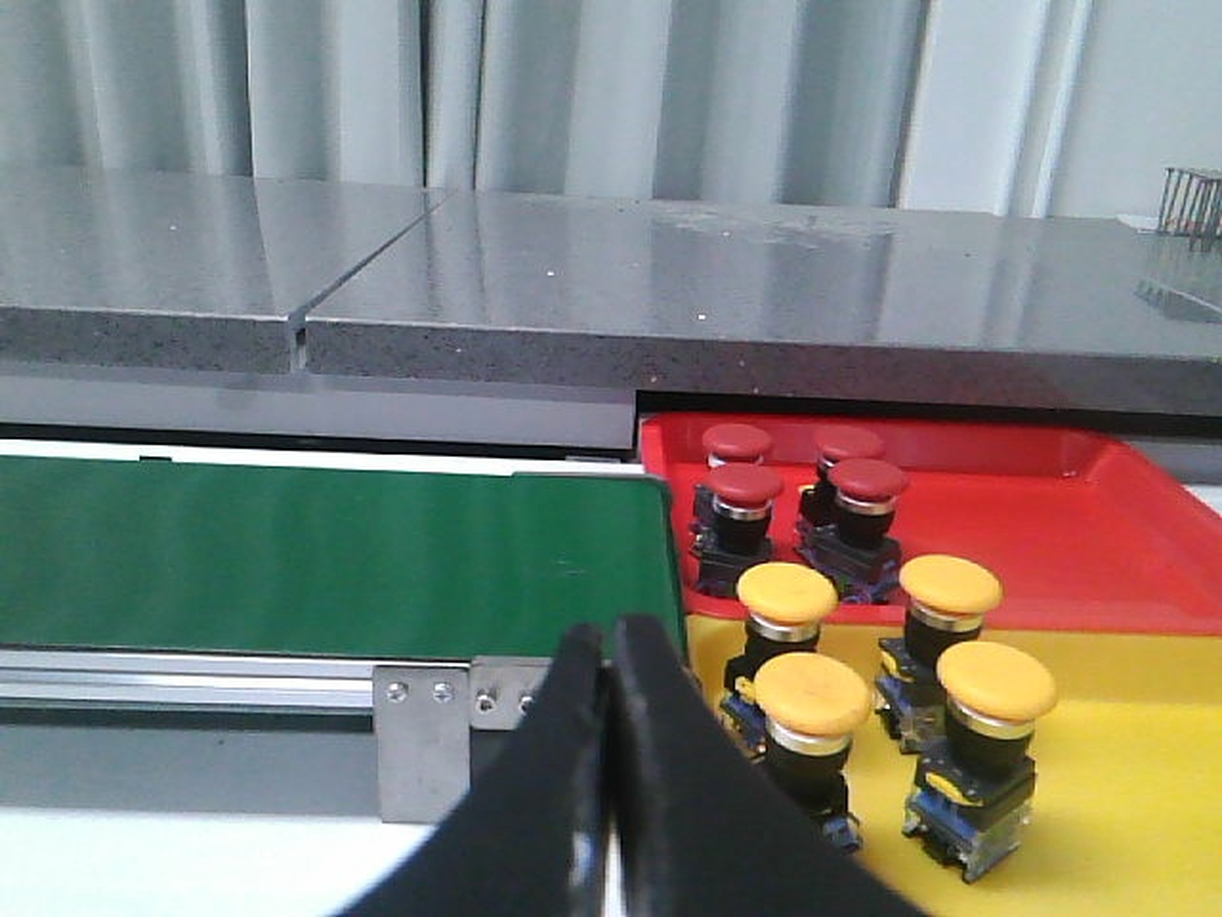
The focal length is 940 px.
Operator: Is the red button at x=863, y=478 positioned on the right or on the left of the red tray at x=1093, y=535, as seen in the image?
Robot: Left
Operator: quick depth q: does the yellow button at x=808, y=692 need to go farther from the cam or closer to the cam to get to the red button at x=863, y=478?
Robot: Farther
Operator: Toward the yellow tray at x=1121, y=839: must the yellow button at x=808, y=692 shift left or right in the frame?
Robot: Right
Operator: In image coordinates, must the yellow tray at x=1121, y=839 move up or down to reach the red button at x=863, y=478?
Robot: Up
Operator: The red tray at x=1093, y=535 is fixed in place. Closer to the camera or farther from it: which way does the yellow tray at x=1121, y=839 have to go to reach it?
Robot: Farther
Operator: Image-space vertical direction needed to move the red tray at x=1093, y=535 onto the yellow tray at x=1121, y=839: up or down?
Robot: Down
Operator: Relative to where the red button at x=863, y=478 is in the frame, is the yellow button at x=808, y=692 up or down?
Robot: Down
